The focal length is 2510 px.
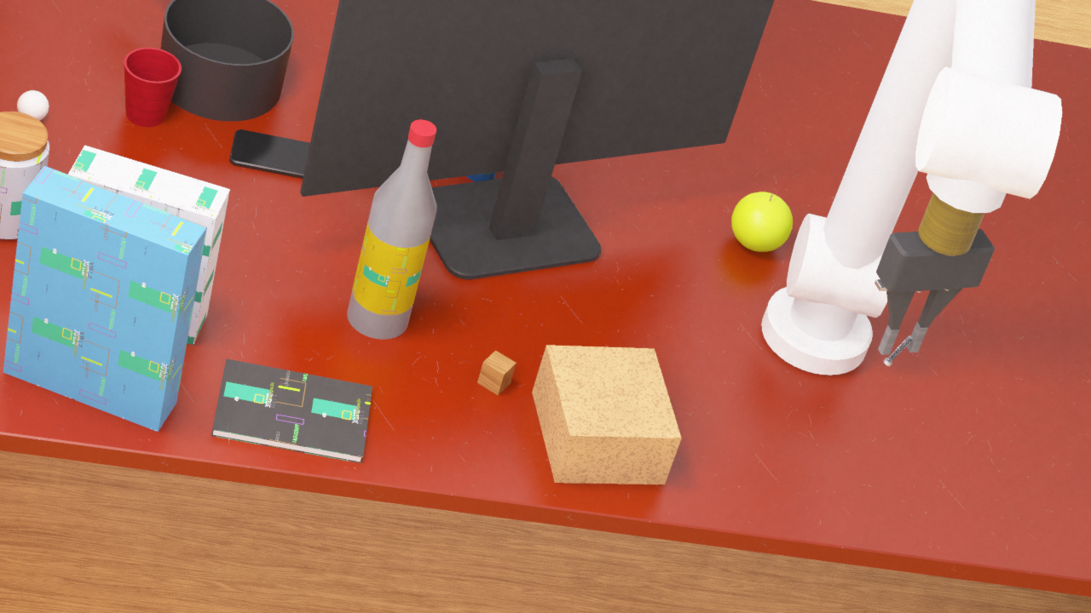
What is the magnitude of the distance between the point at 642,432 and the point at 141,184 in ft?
2.100

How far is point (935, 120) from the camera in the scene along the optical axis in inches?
97.64

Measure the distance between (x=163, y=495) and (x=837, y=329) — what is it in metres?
1.172

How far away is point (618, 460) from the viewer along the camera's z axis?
2927 mm

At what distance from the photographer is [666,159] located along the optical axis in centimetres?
344.0

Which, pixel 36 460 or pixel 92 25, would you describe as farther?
pixel 36 460

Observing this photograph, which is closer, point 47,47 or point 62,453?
point 62,453

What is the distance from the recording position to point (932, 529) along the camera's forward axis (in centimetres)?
301.9

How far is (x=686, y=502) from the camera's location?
9.709 feet

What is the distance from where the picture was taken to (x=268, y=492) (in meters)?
3.859

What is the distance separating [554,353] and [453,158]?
0.304 meters

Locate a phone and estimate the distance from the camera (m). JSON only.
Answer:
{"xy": [269, 153], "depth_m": 3.249}

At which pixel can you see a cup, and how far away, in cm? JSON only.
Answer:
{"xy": [149, 85], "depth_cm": 318.9}

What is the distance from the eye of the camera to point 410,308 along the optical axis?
9.991 ft

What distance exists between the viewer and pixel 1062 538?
3.057 m

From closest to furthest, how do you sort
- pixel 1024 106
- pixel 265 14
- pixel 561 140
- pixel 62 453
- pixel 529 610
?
pixel 1024 106
pixel 62 453
pixel 561 140
pixel 265 14
pixel 529 610

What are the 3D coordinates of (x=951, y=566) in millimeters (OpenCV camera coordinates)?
(483, 310, 2991)

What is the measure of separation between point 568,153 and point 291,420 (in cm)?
55.1

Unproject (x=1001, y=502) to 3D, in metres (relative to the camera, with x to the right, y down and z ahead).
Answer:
(0.559, 0.241, 3.080)
